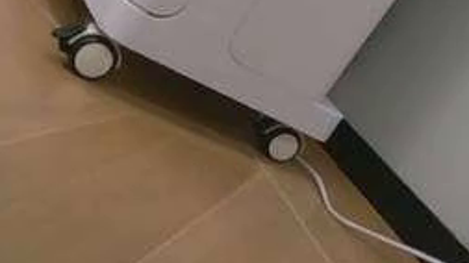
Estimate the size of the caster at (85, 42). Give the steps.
Physical size ≈ 6.1 cm
Endpoints: (74, 24), (105, 75)
Apparent size = √((105 - 74)² + (75 - 24)²) = 60 px
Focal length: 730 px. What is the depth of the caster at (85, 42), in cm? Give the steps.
Distance = focal length × physical size / apparent size = 730 × 6.1 / 60 = 74.2 cm
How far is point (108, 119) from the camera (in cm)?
72.6
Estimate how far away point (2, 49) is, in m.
0.705
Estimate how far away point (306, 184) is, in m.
0.961
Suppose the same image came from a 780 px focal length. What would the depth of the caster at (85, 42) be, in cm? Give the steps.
Distance = focal length × physical size / apparent size = 780 × 6.1 / 60 = 79.3 cm
